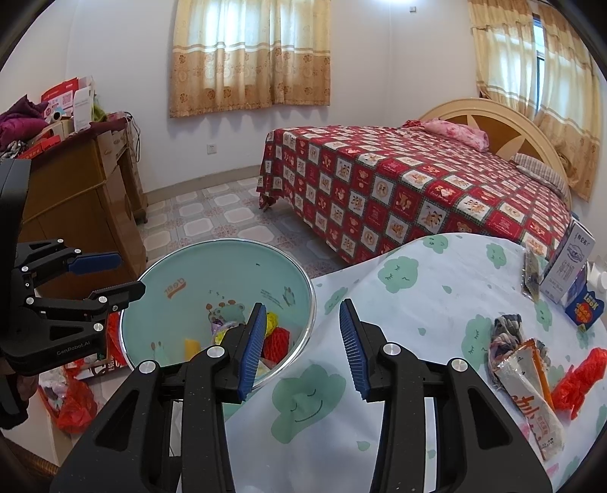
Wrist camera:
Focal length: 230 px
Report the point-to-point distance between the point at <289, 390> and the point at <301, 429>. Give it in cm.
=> 3.2cm
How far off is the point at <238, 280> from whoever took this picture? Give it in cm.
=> 35.0cm
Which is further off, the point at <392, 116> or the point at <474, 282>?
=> the point at <392, 116>
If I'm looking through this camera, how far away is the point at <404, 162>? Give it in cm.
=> 68.2cm
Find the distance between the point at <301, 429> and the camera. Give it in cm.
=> 11.8cm
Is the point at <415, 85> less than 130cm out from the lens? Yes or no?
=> no
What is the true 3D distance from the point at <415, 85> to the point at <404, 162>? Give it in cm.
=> 235.3cm
